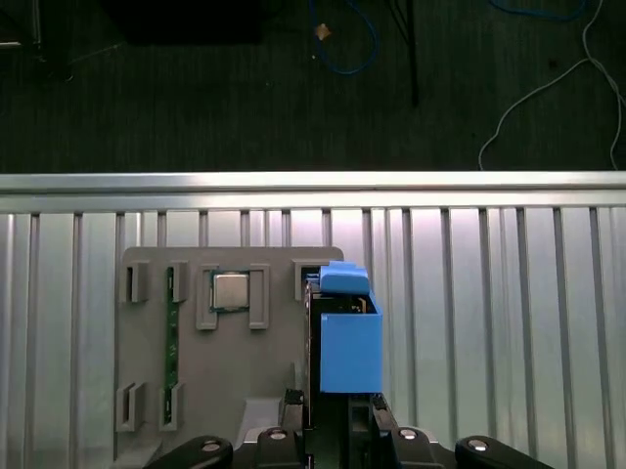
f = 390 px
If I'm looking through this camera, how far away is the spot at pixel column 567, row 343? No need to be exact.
39 cm

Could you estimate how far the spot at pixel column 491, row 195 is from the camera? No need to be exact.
39 cm

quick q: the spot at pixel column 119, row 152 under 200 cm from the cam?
yes

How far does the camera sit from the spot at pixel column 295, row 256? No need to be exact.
37 cm

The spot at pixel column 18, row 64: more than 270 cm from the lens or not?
no

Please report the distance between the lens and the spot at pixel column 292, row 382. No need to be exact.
36 cm

